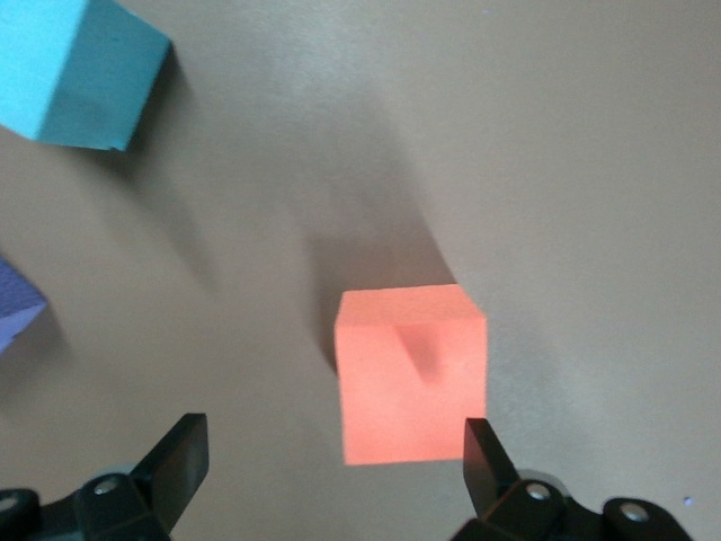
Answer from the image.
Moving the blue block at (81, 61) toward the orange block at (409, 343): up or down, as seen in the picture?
down
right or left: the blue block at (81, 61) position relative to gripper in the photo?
left
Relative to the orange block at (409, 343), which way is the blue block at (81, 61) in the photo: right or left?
left
